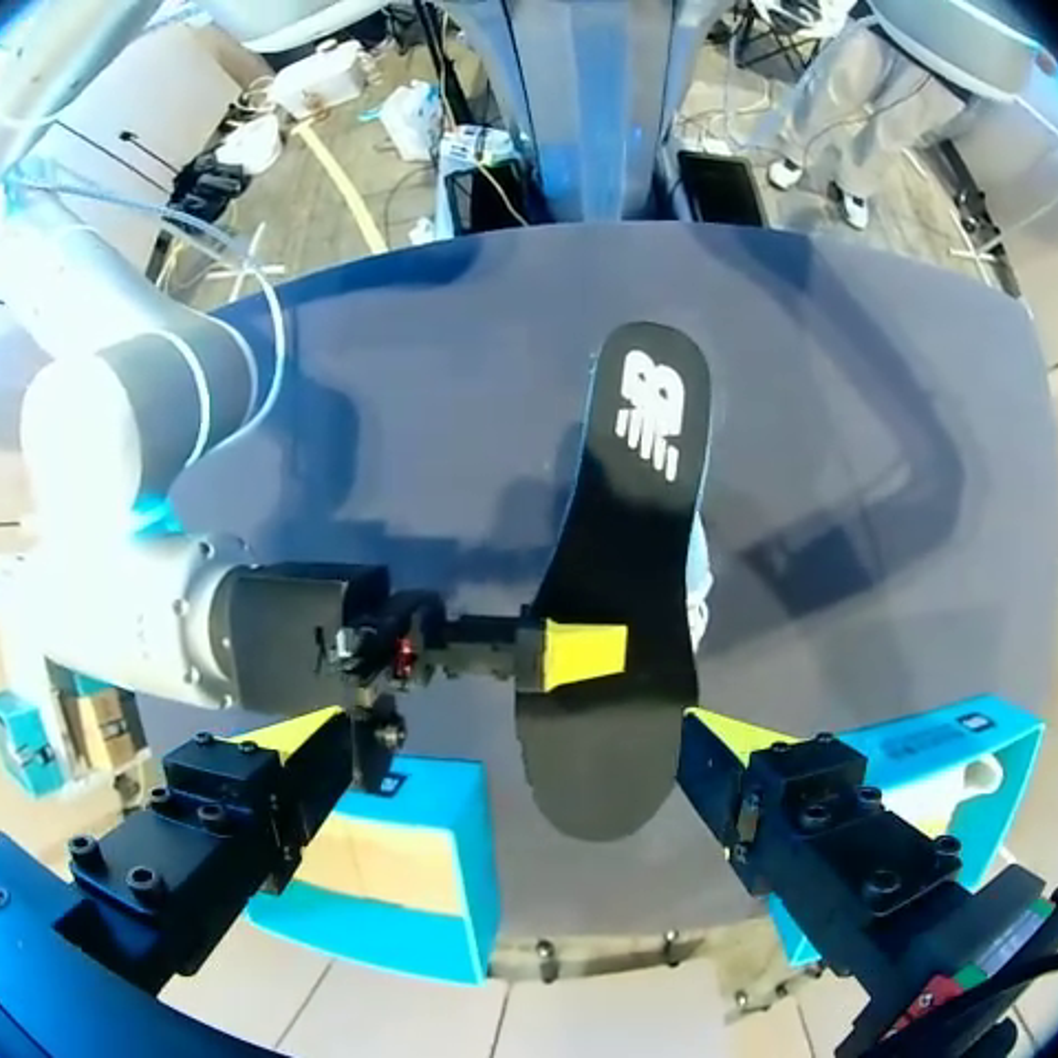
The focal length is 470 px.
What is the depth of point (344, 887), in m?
0.56
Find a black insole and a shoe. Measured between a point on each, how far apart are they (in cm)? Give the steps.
Black insole: at (598, 739), depth ≈ 20.3 cm
Shoe: at (858, 221), depth ≈ 100.9 cm
Offset in the image plane ≈ 168.1 cm
Depth offset = 100.9 - 20.3 = 80.6 cm
Straight-line distance = sqrt(offset in the image plane^2 + depth offset^2) = sqrt(168.1^2 + 80.6^2) = 186.4 cm
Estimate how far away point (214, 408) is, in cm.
25.4
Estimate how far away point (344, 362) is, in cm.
51.8
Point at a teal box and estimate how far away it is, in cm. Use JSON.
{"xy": [441, 794], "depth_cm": 44.3}
